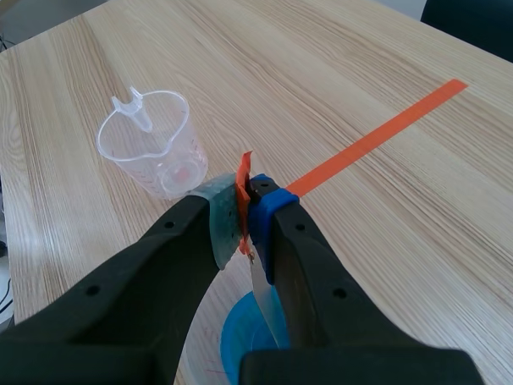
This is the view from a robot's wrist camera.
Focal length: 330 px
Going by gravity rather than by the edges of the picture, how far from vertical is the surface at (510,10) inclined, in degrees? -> about 25 degrees
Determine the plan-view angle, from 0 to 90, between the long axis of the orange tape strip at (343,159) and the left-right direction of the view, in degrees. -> about 30 degrees
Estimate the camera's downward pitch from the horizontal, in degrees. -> about 55 degrees
